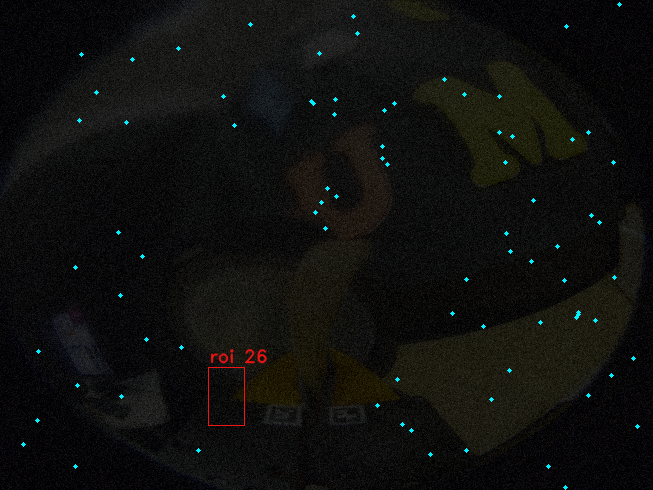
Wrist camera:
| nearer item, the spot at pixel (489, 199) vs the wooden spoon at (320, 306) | The wooden spoon at (320, 306). |
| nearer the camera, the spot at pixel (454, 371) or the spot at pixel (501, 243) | The spot at pixel (454, 371). |
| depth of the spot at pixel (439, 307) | 48.9 centimeters. |
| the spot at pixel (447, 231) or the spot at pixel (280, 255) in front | The spot at pixel (280, 255). |
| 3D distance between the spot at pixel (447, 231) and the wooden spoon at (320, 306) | 45.5 centimeters. |
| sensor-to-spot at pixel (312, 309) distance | 9.2 centimeters. |
